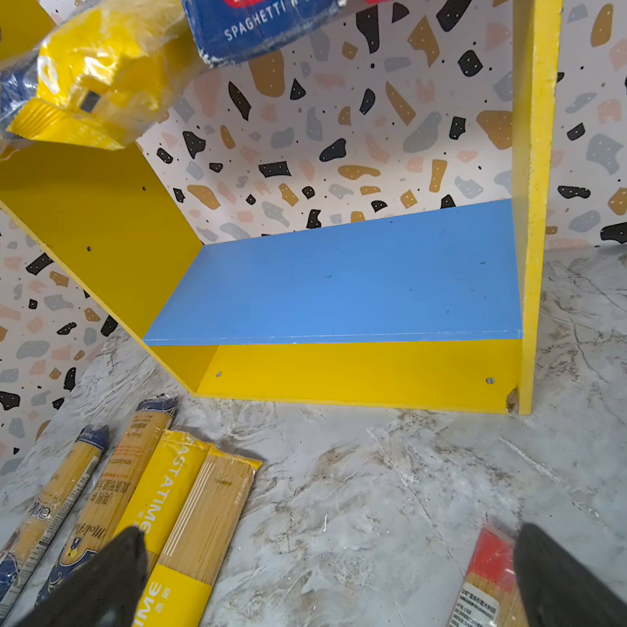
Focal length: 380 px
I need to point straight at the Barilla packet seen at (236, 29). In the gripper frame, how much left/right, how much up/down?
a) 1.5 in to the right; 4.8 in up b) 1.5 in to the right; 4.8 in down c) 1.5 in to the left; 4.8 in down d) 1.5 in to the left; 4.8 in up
d)
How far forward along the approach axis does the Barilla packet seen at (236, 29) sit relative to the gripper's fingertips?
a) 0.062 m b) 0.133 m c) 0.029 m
b)
